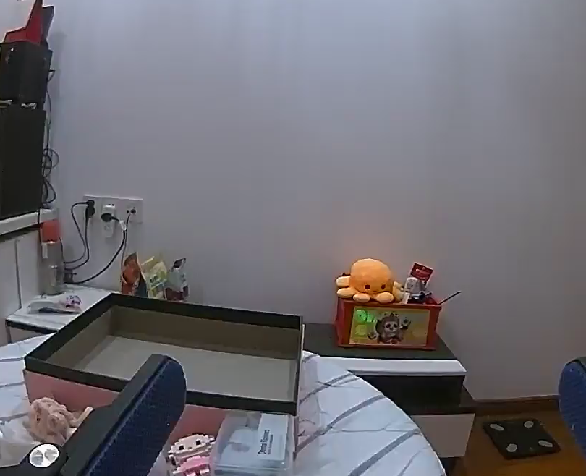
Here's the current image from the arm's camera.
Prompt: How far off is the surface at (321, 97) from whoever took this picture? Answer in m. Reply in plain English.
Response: The surface at (321, 97) sits 1.48 m from the camera.

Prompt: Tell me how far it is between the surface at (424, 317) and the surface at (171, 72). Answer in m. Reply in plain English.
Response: A straight line from the surface at (424, 317) to the surface at (171, 72) would be 1.20 m long.

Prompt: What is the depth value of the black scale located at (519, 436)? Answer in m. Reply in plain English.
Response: Seen from the camera, the black scale located at (519, 436) lies at a depth of 1.46 m.

